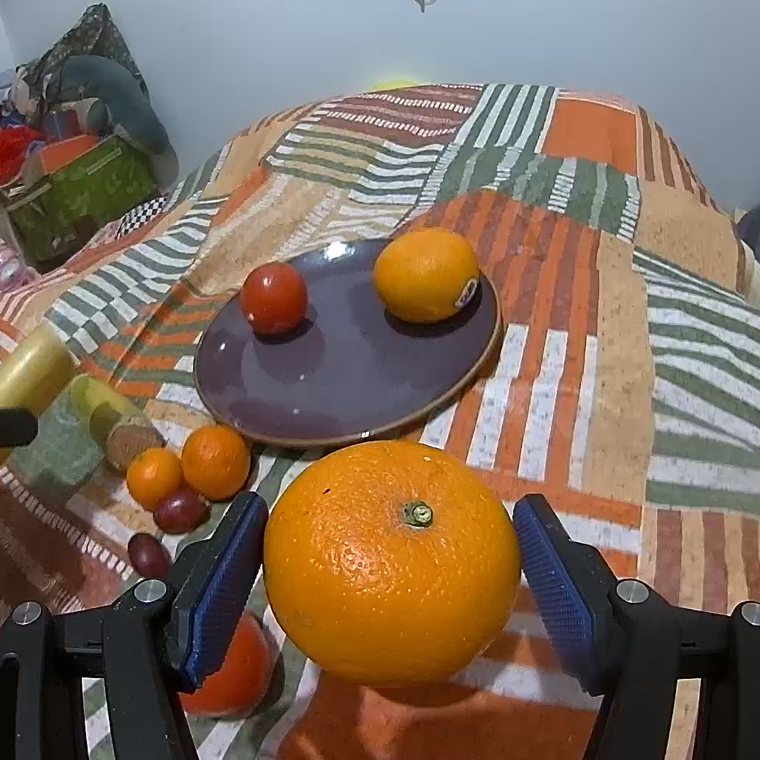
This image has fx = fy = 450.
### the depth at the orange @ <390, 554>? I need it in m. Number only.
0.087

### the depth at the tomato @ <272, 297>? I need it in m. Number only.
0.271

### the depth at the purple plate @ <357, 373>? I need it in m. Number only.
0.256

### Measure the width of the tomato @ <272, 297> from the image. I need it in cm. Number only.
4.4

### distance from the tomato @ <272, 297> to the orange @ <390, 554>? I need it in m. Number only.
0.217

